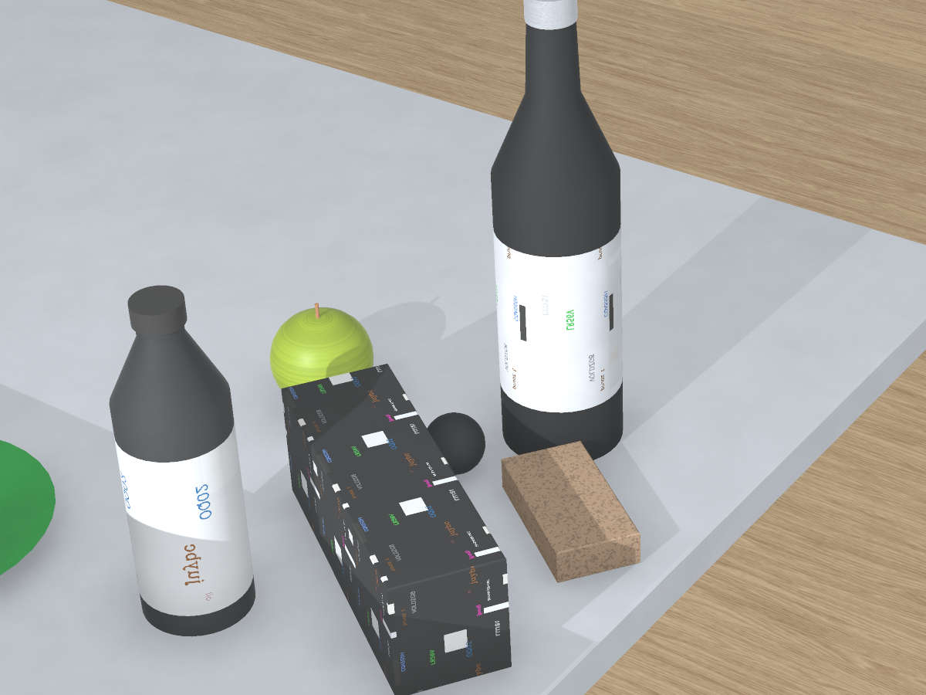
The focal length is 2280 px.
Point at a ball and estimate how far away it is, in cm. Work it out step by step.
Position in the image: (458, 440)
Endpoints: (445, 414), (476, 465)
Size in the image = √((476 − 445)² + (465 − 414)²) = 60 px
Real size ≈ 3.6 cm
Distance from the camera = focal length × real size / size in the image = 2280 × 3.6 / 60 = 136.8 cm
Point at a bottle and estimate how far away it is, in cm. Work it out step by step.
Position in the image: (180, 474)
Endpoints: (120, 469), (238, 451)
Size in the image = √((238 − 120)² + (469 − 451)²) = 119 px
Real size ≈ 6.5 cm
Distance from the camera = focal length × real size / size in the image = 2280 × 6.5 / 119 = 124.5 cm
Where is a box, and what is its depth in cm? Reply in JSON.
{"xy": [397, 530], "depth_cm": 123.6}
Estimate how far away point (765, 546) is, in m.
2.44
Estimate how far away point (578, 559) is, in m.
1.31
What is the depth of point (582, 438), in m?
1.40
